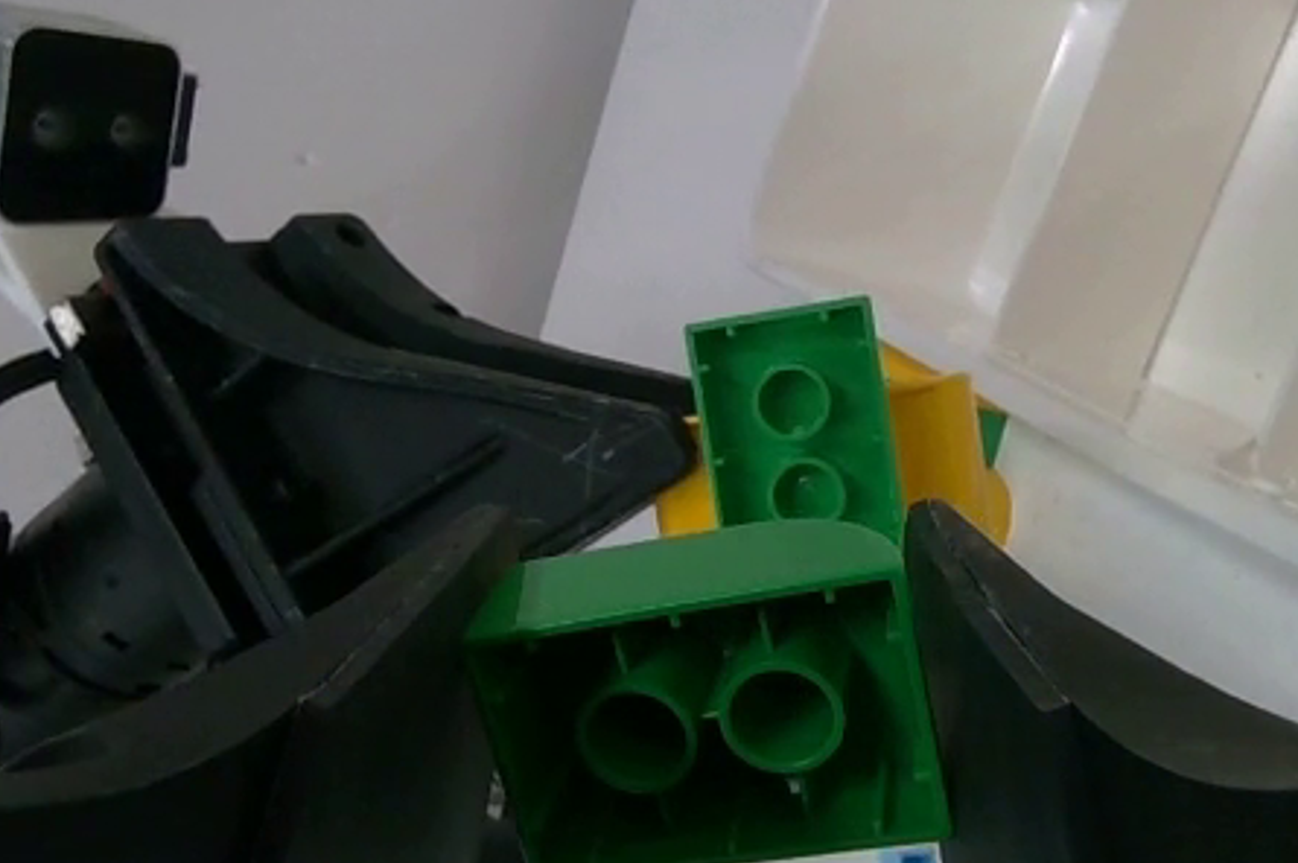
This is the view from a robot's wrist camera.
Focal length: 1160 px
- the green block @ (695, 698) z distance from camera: 11.8 cm
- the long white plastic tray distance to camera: 31.9 cm
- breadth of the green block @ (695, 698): 4.5 cm
